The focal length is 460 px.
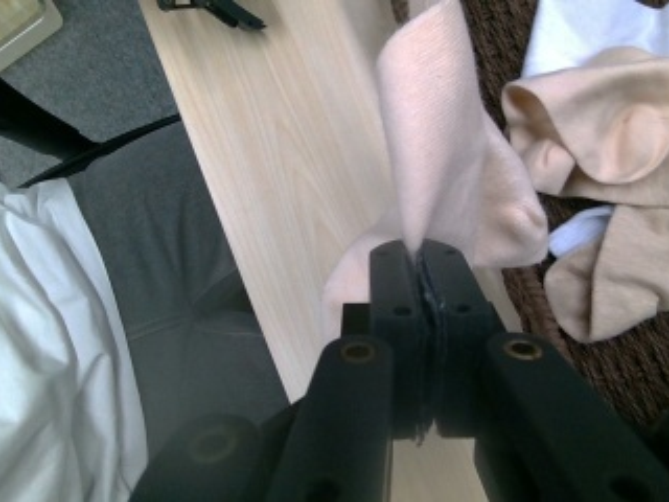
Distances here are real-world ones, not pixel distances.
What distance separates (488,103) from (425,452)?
248 mm

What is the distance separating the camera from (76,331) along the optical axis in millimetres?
428

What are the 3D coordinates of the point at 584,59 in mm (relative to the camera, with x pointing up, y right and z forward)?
(122, 159, 275)

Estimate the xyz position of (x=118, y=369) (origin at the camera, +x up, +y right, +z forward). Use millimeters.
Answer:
(-112, -204, 448)

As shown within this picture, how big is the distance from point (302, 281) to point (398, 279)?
0.25m

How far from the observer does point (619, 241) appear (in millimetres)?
257

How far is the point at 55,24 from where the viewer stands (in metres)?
1.19

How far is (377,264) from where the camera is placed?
0.11 metres

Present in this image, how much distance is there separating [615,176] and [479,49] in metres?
0.13

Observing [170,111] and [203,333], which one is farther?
[170,111]

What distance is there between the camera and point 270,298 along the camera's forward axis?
350 millimetres

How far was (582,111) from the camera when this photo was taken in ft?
0.80

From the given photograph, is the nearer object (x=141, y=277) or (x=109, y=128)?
(x=141, y=277)

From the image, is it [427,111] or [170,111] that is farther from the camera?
[170,111]

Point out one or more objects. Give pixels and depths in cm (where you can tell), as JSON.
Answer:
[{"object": "pale pink sock", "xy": [452, 166]}, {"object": "beige sock", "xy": [661, 260], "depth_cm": 24.7}]

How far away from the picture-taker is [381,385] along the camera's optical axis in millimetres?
63

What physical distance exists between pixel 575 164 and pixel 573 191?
0.070 feet

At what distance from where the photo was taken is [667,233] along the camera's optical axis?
257 mm
